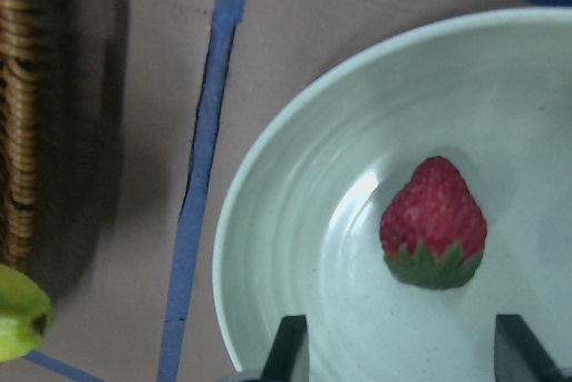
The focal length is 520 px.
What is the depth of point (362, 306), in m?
0.194
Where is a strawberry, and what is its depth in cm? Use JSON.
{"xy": [434, 226], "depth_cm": 16.1}
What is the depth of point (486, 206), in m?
0.165
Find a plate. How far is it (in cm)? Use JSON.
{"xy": [570, 115], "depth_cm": 14.3}
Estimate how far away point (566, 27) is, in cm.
12.1
